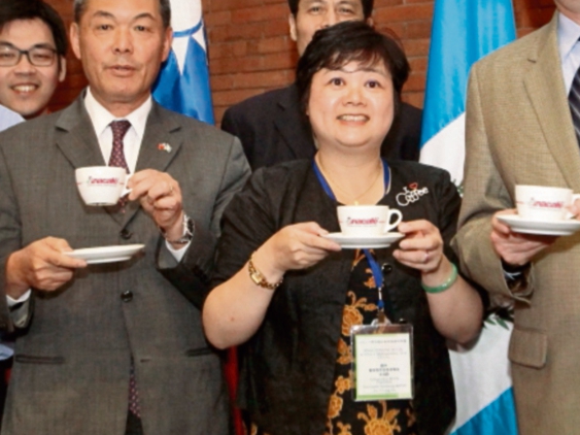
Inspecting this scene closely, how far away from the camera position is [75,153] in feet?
7.87

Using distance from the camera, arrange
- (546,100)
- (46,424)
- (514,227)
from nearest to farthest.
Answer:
(514,227) < (546,100) < (46,424)

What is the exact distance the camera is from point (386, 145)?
125 inches

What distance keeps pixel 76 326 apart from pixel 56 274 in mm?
235

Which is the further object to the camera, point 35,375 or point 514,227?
point 35,375

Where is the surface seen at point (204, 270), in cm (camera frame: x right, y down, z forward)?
(-21, 13, 227)

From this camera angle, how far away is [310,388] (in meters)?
2.05

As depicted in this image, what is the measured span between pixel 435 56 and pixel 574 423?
160 cm

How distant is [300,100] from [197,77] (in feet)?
4.66

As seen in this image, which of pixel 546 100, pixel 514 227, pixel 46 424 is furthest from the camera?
pixel 46 424

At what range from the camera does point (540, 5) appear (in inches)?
156

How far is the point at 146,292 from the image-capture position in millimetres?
2349

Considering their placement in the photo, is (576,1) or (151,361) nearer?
(576,1)

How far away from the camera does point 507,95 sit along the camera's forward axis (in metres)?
2.02

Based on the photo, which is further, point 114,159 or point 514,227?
point 114,159

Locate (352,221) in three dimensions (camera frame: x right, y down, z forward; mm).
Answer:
(131, 7, 1832)

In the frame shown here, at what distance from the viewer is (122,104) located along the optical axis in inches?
97.4

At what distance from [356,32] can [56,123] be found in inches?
33.3

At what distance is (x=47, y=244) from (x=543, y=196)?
3.77 feet

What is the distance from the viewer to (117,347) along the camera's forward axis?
2.33 metres

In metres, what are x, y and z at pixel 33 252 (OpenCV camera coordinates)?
(-0.59, 0.08, 2.16)

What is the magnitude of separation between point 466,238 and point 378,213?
27 cm

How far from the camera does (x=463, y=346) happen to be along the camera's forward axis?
9.15 ft
